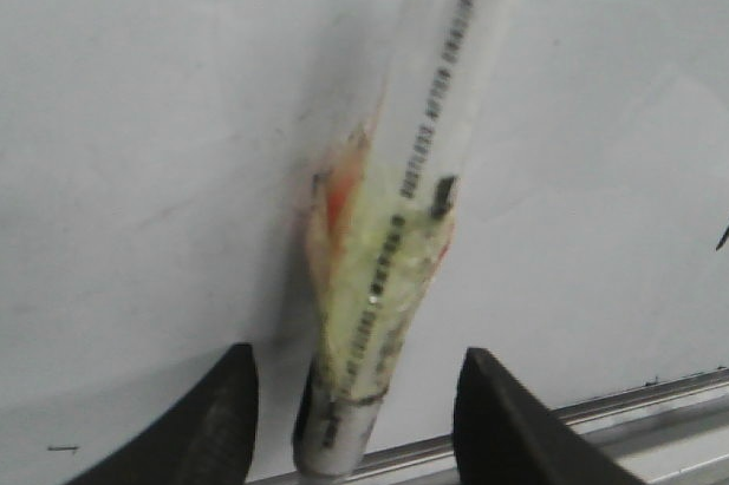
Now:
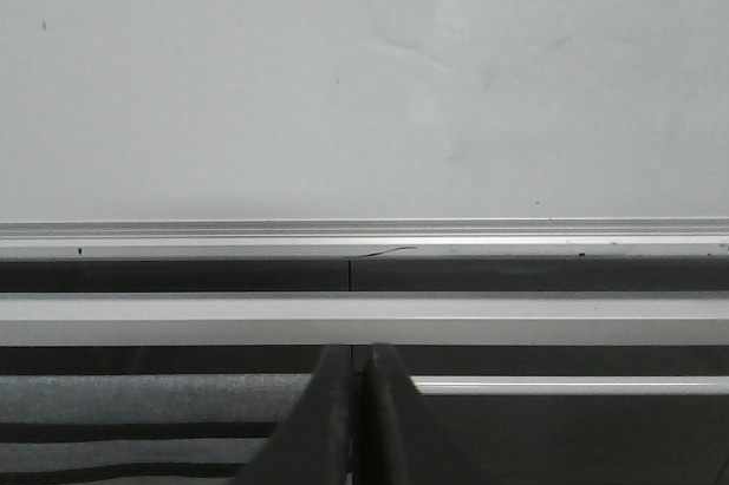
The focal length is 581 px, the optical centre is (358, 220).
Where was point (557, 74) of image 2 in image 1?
out of view
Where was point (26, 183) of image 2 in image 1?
out of view
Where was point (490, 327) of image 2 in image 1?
out of view
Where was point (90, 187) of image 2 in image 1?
out of view
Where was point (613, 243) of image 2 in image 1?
out of view
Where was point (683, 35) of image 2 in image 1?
out of view
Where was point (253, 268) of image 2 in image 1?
out of view
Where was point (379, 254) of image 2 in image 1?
out of view
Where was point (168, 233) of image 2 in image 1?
out of view
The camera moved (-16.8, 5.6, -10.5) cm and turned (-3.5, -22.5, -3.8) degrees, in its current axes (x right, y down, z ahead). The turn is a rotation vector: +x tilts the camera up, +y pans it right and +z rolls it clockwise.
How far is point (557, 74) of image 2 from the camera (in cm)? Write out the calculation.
Same point in image 1: out of view, so can't triangulate
Estimated depth ≈ 20.8 cm
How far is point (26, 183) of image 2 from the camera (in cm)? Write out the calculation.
Same point in image 1: out of view, so can't triangulate
Estimated depth ≈ 23.9 cm
